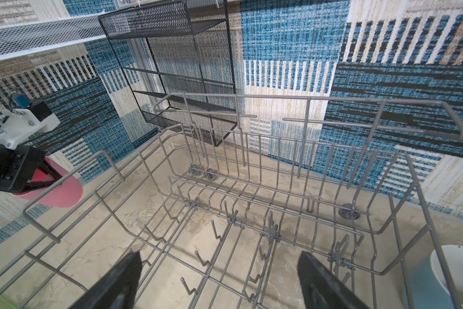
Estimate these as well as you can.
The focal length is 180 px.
Q1. How far are the fingers' ends from the light-blue mug @ [430, 294]? I need it in meters. Tell me briefly.
A1. The fingertips are 0.299m from the light-blue mug @ [430, 294].

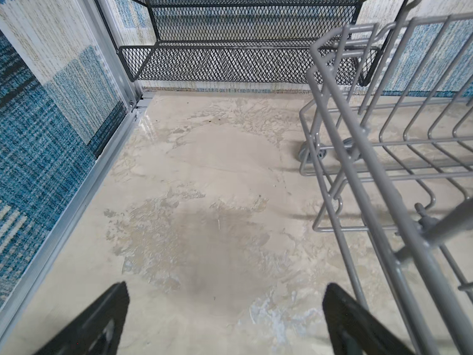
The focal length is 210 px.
Q2. How far are the fingers' ends from the dish rack @ [472, 152]? I need it in meters. Tell me briefly.
A2. The fingertips are 0.399m from the dish rack @ [472, 152].

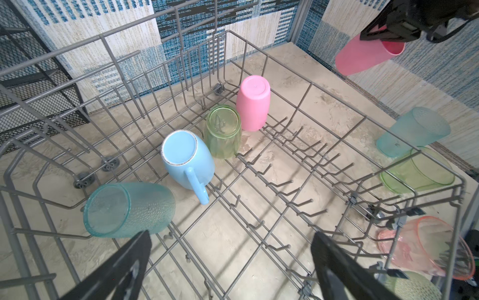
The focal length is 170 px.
Q3. How far are the fingers' ends from the racked teal tumbler @ [127, 208]? I need it in meters. Tell me briefly.
A3. The fingertips are 0.162m from the racked teal tumbler @ [127, 208].

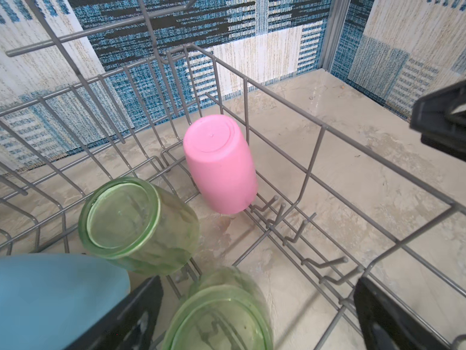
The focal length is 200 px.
Q4. How far are the fingers' ends from the opaque pink tumbler @ [217, 151]? I need it in meters. Tell me briefly.
A4. The fingertips are 0.124m from the opaque pink tumbler @ [217, 151].

